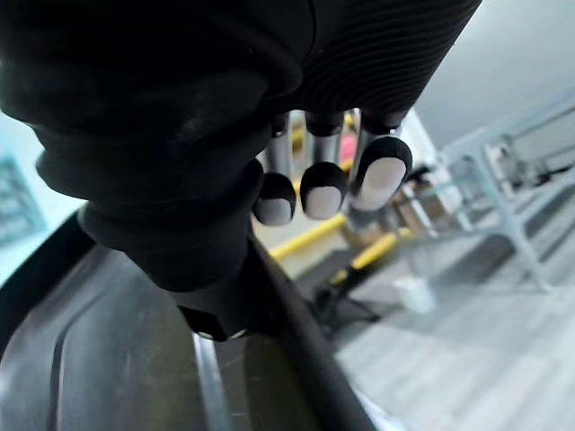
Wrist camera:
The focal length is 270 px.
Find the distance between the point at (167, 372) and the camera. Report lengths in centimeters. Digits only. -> 15.4
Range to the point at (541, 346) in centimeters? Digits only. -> 82.0
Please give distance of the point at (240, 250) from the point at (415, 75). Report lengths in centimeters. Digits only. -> 7.6
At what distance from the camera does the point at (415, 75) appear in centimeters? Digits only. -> 8.2
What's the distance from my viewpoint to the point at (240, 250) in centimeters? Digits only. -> 8.7
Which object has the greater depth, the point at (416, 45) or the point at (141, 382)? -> point at (141, 382)
